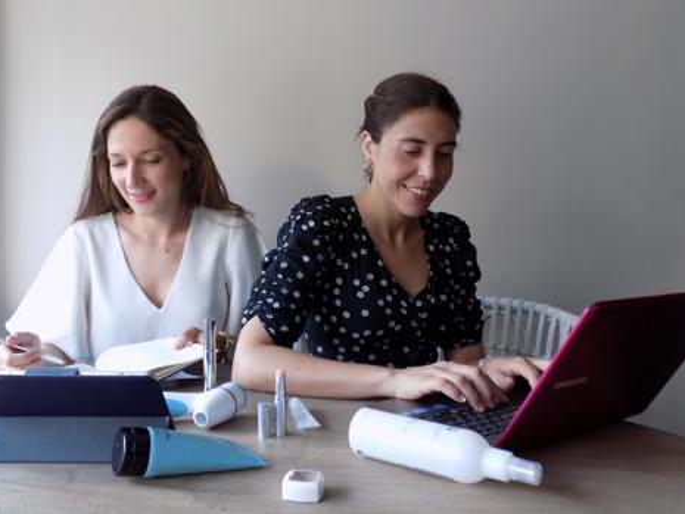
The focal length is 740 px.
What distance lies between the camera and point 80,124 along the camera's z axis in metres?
1.77

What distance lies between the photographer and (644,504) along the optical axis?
731mm

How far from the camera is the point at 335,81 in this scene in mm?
1805

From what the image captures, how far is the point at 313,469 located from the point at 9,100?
139 centimetres

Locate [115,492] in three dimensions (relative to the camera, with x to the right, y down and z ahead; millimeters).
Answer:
(-220, 228, 704)

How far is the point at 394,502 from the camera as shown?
710 mm

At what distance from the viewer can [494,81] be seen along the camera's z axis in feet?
6.03

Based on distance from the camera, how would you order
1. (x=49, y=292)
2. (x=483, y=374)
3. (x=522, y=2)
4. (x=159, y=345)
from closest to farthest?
(x=483, y=374)
(x=159, y=345)
(x=49, y=292)
(x=522, y=2)

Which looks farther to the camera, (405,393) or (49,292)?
(49,292)

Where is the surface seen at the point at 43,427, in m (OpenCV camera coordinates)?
(-0.33, 0.19, 0.80)

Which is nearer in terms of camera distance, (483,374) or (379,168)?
(483,374)

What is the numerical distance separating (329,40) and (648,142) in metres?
0.84

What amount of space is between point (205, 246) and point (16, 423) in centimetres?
84

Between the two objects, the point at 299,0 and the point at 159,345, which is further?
the point at 299,0

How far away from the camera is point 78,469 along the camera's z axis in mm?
755

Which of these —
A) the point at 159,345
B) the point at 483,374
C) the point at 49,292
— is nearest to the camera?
the point at 483,374

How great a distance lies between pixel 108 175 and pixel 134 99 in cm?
20

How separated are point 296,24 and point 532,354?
97 cm

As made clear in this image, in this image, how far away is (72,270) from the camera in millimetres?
1546

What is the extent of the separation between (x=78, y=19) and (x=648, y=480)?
1.59 m

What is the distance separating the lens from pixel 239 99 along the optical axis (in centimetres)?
180

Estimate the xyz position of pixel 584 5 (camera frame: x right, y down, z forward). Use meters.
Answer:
(0.59, -0.62, 1.84)

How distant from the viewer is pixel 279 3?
5.85ft
